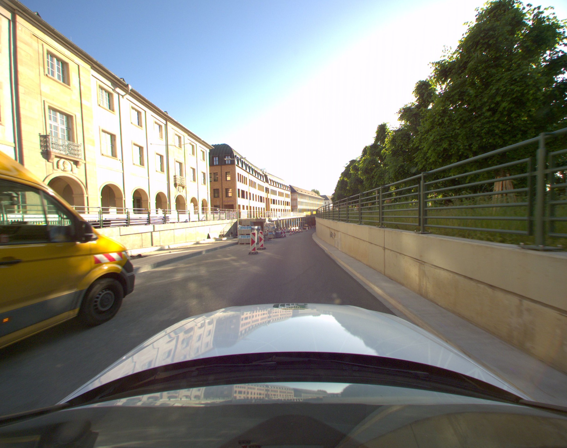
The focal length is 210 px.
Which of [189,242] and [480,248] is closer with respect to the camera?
[480,248]

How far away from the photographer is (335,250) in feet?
37.3

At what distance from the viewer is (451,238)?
3.34m

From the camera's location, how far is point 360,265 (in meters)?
7.13

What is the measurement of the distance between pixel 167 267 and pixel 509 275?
9029mm

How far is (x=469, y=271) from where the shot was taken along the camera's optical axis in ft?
9.66

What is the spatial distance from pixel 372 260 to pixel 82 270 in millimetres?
6667

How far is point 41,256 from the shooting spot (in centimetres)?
253

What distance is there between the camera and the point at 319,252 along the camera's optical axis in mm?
11885

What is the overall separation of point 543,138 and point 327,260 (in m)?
7.15

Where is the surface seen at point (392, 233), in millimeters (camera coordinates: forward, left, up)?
(5218, -2581, -259)

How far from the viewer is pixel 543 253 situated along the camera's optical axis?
2098 mm

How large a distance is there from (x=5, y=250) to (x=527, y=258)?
5.41m

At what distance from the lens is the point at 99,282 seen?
338 cm

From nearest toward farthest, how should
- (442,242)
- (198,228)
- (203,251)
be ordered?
(442,242) → (203,251) → (198,228)

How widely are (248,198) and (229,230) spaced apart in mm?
26095

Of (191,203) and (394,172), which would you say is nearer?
(394,172)

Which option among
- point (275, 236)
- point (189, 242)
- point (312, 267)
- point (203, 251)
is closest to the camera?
point (312, 267)

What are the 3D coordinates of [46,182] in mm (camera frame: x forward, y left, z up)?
(2706, 3076, 513)

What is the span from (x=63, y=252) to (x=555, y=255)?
5.55 metres

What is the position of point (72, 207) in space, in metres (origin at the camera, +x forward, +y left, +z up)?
(2.99, 3.03, 0.21)

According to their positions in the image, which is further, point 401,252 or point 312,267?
point 312,267

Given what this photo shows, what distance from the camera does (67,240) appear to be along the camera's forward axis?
2928mm
